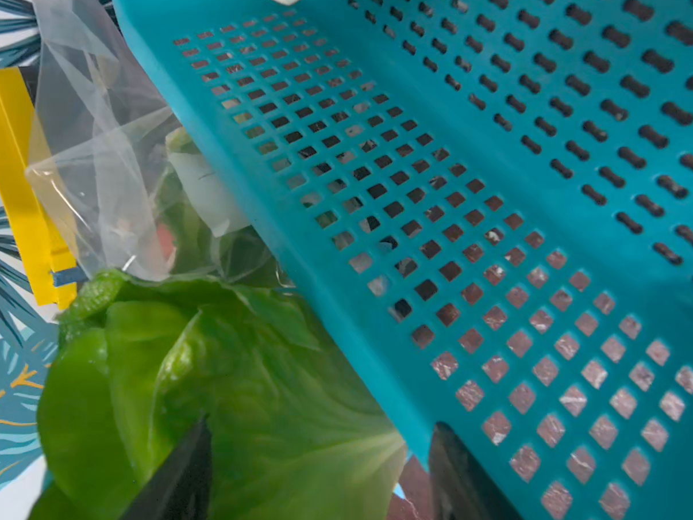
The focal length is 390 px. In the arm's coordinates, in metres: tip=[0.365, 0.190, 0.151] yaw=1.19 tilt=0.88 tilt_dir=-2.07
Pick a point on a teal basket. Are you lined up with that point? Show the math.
Teal basket: pixel (542, 146)
Going straight down, the gripper lands at: (439, 350)
Error right in the picture ~ -0.012 m (measured in the arm's xy plane; from this camera angle, the point appears right of the landing spot)
Error up in the picture ~ 0.050 m
Picture right, in the arm's axes = (cos(yaw), sin(yaw)) = (cos(1.19), sin(1.19)) = (0.372, 0.928)
Picture up, in the arm's axes = (-sin(yaw), cos(yaw)) = (-0.928, 0.372)
Move = error right * picture right + error up * picture up = -0.012 * (0.372, 0.928) + 0.050 * (-0.928, 0.372) = (-0.051, 0.007) m
New position = tip + move = (0.365, 0.190) + (-0.051, 0.007) = (0.314, 0.197) m
Distance to move = sqrt((-0.051)**2 + 0.007**2) = 0.051 m
Lined up (within 0.02 m)? 0.051 >= 0.02, so no
